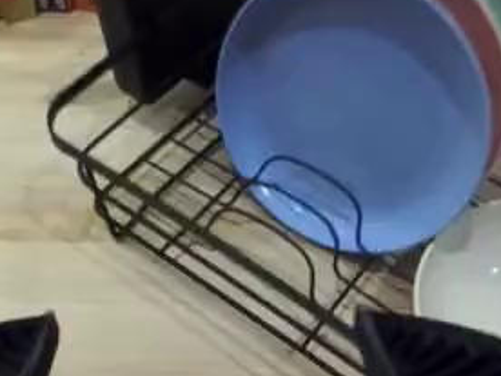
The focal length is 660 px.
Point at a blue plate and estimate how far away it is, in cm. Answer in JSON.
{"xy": [353, 88], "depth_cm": 39.9}
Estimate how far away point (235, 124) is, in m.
0.450
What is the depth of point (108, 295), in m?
0.434
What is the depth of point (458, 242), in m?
0.416
